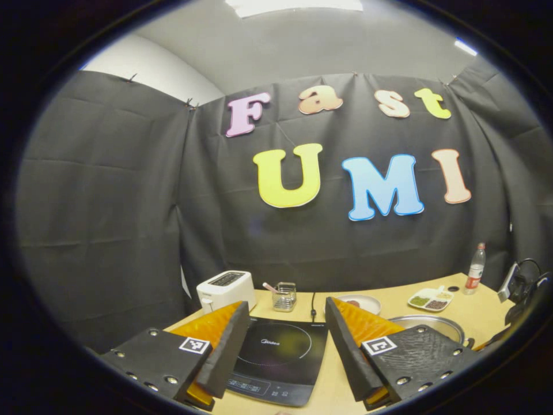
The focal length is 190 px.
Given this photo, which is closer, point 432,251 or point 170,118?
point 432,251

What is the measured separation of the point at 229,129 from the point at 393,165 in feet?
3.153

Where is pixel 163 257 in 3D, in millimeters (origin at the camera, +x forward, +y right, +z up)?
(816, -608, -294)

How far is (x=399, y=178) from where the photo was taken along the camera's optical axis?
719 millimetres

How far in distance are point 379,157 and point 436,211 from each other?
0.423m

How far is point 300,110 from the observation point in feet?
3.021

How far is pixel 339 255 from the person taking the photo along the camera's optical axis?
779 millimetres

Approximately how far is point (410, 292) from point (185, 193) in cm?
129.7

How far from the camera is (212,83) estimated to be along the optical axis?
2.101m

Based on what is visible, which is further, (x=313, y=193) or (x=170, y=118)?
(x=170, y=118)

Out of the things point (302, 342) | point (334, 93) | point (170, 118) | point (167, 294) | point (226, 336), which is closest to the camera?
point (226, 336)

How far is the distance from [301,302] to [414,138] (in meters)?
1.078

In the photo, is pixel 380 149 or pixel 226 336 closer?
pixel 226 336

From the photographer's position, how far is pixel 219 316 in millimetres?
117

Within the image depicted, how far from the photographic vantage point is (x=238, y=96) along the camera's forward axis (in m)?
1.098

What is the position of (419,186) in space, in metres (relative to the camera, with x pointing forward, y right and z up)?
(0.689, 0.683, 0.121)

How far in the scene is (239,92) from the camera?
1109 millimetres

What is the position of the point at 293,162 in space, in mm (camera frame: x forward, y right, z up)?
(880, 82, 250)

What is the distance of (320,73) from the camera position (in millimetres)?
1802

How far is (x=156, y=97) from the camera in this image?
916mm

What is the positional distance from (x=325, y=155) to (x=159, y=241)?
0.991 m

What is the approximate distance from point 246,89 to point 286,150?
2.477 feet

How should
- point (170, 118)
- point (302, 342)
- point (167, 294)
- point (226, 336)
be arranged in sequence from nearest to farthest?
point (226, 336) → point (302, 342) → point (167, 294) → point (170, 118)
